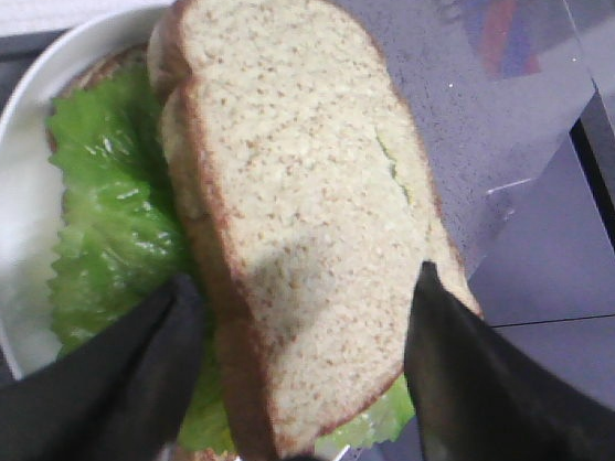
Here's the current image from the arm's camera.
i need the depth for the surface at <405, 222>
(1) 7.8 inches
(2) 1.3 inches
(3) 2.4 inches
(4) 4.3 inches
1
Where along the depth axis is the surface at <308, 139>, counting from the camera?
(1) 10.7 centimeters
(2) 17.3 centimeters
2
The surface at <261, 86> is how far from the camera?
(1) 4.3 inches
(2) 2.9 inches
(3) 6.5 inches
3
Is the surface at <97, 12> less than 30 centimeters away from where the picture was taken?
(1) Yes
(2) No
1
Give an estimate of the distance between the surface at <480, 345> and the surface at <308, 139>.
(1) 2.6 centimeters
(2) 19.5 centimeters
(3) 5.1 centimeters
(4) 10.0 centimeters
4
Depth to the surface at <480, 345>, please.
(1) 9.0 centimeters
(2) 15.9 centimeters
1
